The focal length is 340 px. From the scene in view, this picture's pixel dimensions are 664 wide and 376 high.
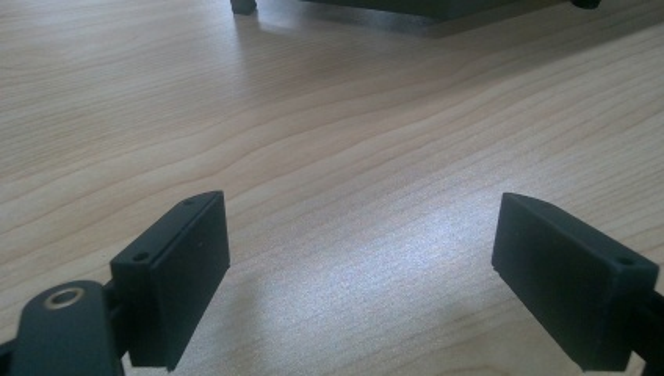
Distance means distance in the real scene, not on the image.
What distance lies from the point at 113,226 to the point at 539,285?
0.109 metres

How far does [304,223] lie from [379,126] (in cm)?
4.7

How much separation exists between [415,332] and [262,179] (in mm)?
62

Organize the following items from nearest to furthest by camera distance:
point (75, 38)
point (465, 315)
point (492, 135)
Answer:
point (465, 315) < point (492, 135) < point (75, 38)

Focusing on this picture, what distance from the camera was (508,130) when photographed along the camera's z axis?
0.118 meters

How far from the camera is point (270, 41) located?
0.514 ft

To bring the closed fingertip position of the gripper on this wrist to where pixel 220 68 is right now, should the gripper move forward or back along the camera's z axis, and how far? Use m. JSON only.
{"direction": "forward", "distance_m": 0.031}

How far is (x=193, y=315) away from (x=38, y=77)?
0.143 m

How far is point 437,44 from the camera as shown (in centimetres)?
15.3

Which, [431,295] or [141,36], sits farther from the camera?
[141,36]

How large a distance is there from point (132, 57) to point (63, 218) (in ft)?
0.282

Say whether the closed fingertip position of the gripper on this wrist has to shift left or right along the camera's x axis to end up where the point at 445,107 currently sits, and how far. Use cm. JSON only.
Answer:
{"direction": "right", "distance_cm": 3.3}

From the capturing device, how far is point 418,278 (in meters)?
0.086

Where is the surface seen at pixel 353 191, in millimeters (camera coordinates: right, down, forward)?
(6, 1, 103)

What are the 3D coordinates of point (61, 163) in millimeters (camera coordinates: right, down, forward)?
(-89, -8, 111)

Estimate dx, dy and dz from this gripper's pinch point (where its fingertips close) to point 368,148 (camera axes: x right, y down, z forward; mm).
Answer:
(3, -21, 0)

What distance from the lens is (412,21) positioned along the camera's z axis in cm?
16.6

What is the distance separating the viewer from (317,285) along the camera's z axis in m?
0.085

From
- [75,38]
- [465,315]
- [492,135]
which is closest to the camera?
[465,315]

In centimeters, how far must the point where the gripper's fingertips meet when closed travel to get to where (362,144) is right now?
2.2

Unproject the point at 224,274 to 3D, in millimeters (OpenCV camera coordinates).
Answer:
(-26, 21, 82)

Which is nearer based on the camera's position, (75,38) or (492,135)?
(492,135)

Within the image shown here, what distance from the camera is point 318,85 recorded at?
0.445 ft

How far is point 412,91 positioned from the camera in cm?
13.2

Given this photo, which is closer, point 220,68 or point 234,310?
point 234,310

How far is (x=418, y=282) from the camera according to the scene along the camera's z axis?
85mm

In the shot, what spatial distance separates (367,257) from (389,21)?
12.8cm
